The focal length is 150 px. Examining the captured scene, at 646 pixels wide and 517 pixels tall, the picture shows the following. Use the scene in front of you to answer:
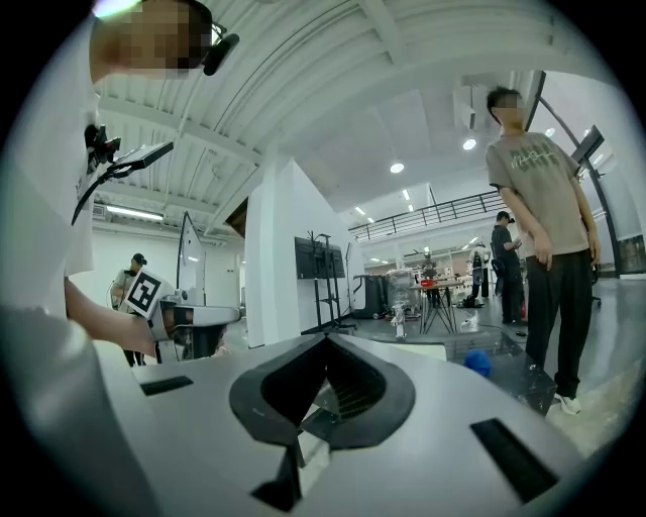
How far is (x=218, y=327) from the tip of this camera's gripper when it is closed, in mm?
200

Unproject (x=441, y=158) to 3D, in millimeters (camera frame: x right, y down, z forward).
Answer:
(4618, -4153, 4541)

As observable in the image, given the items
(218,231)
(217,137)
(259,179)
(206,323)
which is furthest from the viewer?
(218,231)

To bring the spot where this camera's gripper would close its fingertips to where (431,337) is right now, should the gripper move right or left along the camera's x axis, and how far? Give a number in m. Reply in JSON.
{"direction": "right", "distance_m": 1.361}

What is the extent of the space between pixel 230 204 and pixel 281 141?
158.9cm

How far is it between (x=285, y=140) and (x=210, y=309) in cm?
204.8

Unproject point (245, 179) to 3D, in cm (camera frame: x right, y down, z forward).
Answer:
(-121.4, -124.4, 198.4)

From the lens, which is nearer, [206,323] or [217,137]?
[206,323]

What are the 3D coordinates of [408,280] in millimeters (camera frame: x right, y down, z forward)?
(1776, 404, 3064)

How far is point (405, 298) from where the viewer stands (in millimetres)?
3078

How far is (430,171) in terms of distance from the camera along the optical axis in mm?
5211

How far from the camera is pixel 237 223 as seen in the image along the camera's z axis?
3002 millimetres

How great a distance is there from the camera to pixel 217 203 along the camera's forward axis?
2.474 meters

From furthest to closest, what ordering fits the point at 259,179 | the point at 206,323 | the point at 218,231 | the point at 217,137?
the point at 218,231
the point at 259,179
the point at 217,137
the point at 206,323

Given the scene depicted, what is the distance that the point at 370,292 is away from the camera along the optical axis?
137.13 inches

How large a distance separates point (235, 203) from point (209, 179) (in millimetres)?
650

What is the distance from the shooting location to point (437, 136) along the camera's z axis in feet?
12.405

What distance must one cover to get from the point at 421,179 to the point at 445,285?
627.3 centimetres

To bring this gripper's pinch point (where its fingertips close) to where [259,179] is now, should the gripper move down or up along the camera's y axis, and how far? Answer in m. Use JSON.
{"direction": "up", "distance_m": 1.305}

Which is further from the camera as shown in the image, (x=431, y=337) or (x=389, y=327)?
(x=389, y=327)

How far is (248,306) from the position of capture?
2.050 metres

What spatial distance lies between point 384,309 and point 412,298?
2.379ft

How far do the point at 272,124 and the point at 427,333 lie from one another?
3225mm

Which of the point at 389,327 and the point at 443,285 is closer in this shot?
the point at 443,285

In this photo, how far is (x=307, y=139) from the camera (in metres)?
1.552

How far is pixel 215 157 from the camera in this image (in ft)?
5.013

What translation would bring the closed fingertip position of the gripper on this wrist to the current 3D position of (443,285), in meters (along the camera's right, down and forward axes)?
(1.428, 0.234, 1.467)
